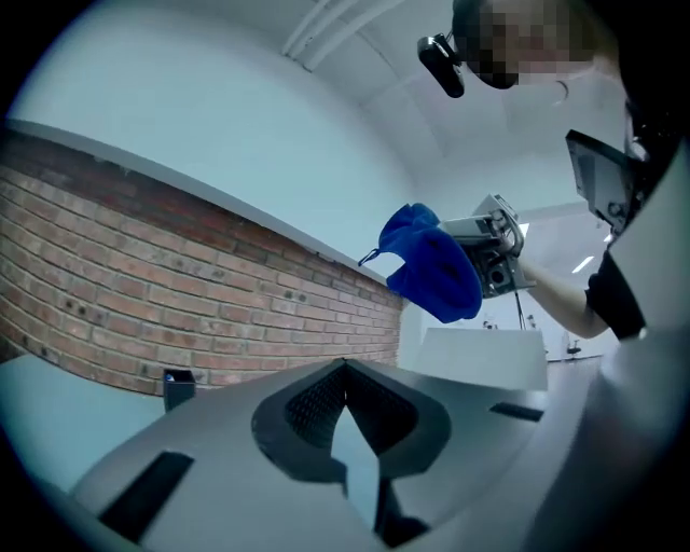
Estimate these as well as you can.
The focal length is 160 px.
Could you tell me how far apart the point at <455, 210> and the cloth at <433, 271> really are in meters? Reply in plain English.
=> A string stretched from the point at <455, 210> to the cloth at <433, 271> would measure 1.885 metres.
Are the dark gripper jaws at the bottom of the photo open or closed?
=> The gripper is closed, with its tips together.
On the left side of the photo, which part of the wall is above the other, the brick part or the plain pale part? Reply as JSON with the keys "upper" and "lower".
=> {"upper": "plain pale part", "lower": "brick part"}
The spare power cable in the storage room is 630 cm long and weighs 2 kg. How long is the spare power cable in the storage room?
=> 630 cm
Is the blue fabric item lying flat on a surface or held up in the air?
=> It is held up in the air.
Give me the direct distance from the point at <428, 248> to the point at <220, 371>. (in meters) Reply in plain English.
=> The direct distance between the point at <428, 248> and the point at <220, 371> works out to 0.702 metres.
